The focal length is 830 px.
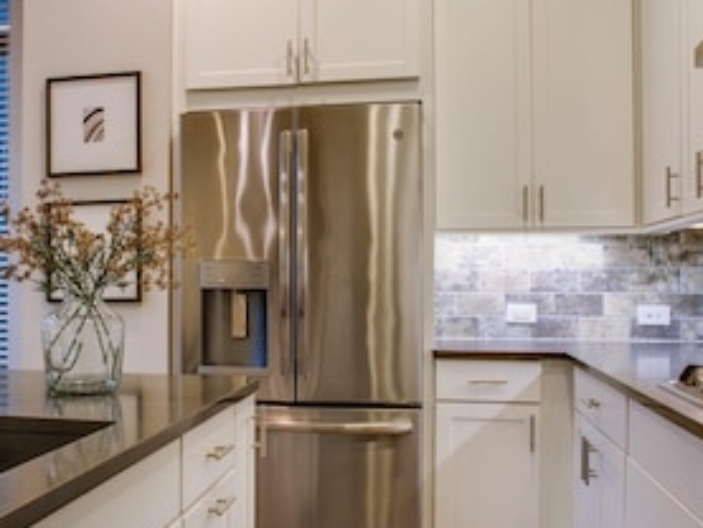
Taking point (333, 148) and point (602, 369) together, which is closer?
point (602, 369)

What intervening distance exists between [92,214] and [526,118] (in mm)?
1823

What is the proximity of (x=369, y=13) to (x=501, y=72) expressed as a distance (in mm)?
632

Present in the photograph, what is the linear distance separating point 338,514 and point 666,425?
1.55 meters

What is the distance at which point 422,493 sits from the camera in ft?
10.5

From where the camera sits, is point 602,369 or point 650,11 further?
point 650,11

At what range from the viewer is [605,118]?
3.53 meters

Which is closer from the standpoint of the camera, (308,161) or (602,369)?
(602,369)

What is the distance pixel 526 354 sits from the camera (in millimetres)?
3236

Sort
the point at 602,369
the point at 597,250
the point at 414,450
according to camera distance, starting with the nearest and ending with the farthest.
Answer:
the point at 602,369, the point at 414,450, the point at 597,250

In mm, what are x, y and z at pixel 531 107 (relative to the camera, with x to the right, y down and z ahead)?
(708, -631, 3559)

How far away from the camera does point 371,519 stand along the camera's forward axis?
10.3 ft

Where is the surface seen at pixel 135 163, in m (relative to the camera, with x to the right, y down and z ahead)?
(-0.88, -0.40, 3.28)

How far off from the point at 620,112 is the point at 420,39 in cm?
88

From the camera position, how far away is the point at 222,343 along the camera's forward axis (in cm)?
322

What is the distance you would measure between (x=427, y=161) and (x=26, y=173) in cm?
168

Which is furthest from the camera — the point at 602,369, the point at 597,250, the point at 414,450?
the point at 597,250

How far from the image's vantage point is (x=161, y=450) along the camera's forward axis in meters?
1.43

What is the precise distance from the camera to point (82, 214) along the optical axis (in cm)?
335

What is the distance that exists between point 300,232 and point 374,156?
0.40 m

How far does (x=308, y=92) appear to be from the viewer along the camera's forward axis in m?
3.32

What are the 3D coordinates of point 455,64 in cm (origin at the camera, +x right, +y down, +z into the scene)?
(41, -82, 358)

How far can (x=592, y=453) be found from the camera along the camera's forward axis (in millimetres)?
2744
